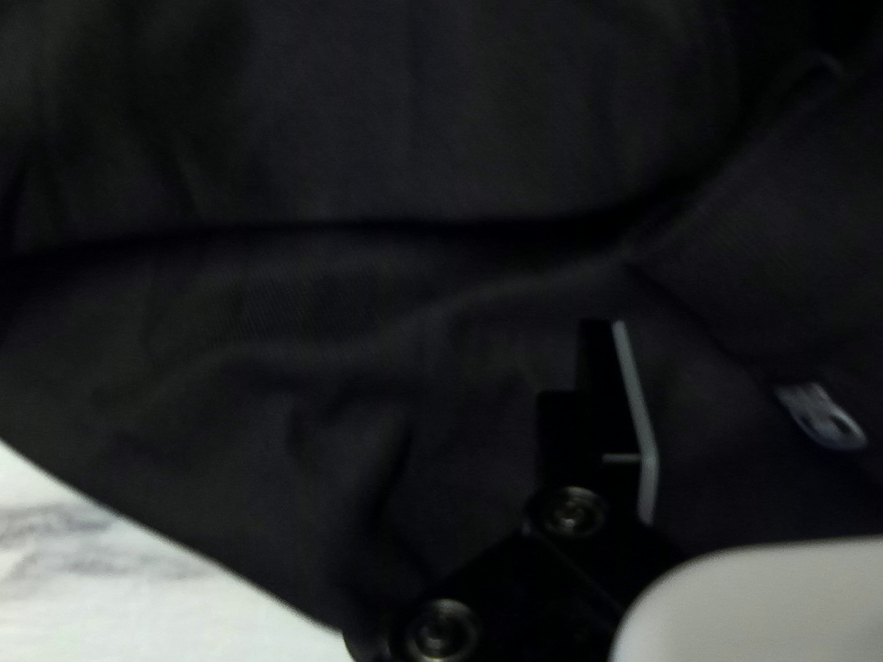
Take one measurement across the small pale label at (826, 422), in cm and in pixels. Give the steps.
Real size ≈ 2.1 cm
Edge pixels: (788, 384), (855, 451)
Size in the image = sqrt((855 - 788)^2 + (451 - 384)^2) = 95 px
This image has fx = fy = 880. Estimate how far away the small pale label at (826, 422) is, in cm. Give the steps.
Distance = focal length * real size / size in the image = 880 * 2.1 / 95 = 19.5 cm
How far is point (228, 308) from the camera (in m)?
0.190
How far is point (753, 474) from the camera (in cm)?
21.0
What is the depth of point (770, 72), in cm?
17.5
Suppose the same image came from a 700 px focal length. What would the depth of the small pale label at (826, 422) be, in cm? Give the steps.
Distance = focal length * real size / size in the image = 700 * 2.1 / 95 = 15.5 cm
